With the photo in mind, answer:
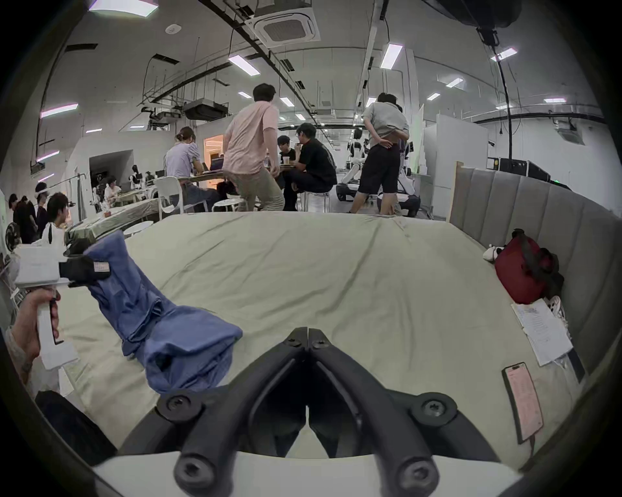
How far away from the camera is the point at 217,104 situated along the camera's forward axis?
475.4 centimetres

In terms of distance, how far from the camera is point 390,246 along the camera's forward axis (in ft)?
2.038

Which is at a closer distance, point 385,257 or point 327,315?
point 327,315

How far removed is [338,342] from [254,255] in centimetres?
38.5

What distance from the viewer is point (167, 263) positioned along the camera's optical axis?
50.4cm

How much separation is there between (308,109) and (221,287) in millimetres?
8473

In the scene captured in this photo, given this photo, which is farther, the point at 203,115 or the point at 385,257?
the point at 203,115

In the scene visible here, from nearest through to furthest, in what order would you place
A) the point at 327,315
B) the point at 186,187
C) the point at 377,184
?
the point at 327,315 < the point at 186,187 < the point at 377,184

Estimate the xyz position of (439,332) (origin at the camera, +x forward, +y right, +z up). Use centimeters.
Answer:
(27.4, 24.5, -16.1)

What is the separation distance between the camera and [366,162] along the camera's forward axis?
1876mm

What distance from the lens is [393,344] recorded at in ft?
0.887

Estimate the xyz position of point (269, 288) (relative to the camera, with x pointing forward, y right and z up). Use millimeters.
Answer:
(416, -96, -93)

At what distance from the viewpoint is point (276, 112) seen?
48.01 inches

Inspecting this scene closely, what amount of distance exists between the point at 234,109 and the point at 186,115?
2023mm

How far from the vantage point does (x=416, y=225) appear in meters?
0.846

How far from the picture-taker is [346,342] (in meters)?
0.282

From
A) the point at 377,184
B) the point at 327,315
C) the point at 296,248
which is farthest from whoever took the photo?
the point at 377,184

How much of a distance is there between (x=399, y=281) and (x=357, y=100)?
8.157m

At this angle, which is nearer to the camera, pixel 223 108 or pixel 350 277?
pixel 350 277

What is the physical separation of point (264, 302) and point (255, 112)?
4.942ft

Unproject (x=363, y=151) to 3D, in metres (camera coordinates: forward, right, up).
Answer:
(3.253, 1.053, 1.930)

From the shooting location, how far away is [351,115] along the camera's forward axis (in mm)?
6315

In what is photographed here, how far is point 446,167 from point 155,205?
4.157m
